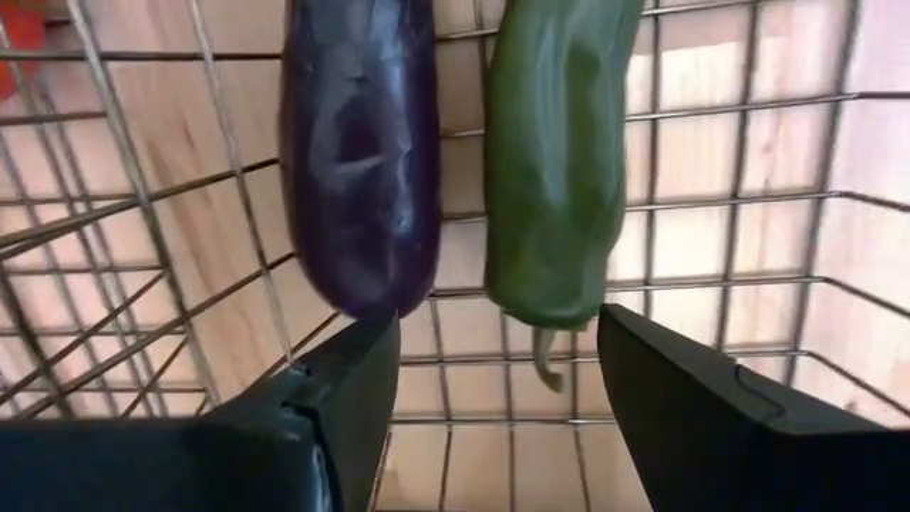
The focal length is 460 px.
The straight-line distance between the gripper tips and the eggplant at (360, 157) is 55 millimeters.
